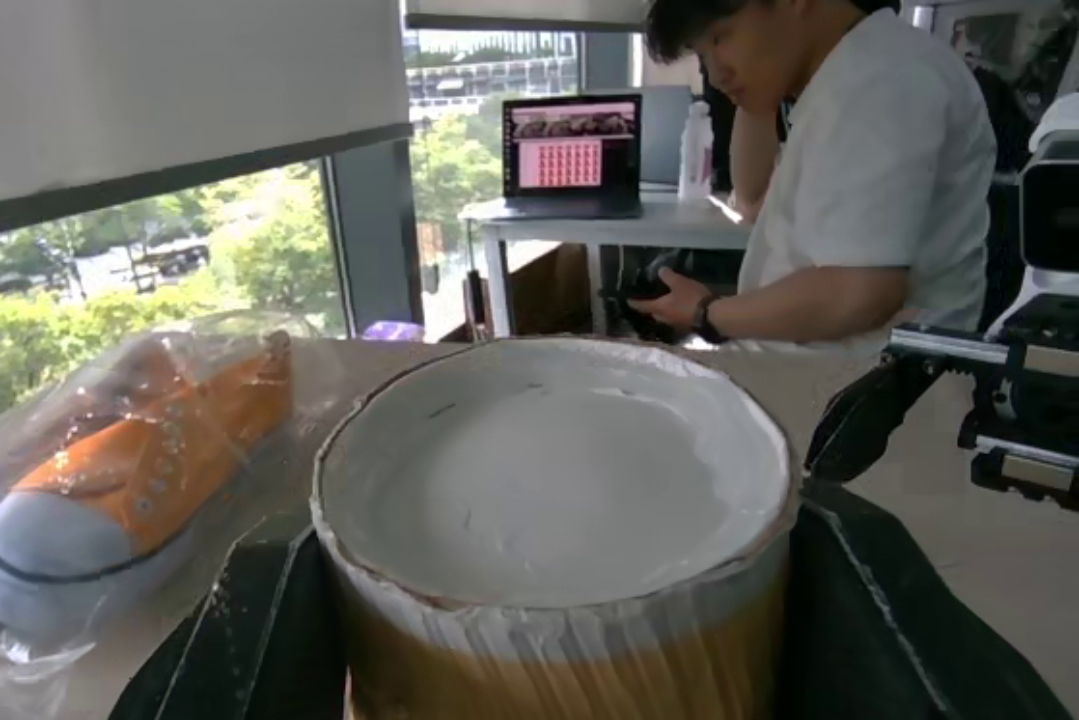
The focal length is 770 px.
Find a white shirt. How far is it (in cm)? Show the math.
Position in the image: (881, 182)
Edge pixels: (785, 144), (988, 184)
Apparent size = sqrt((988 - 785)^2 + (184 - 144)^2) = 207 px
True size ≈ 22.5 cm
Distance from the camera = focal length * true size / apparent size = 770 * 22.5 / 207 = 83.7 cm
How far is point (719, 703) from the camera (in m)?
0.071
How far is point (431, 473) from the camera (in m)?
0.090
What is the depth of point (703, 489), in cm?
8.1
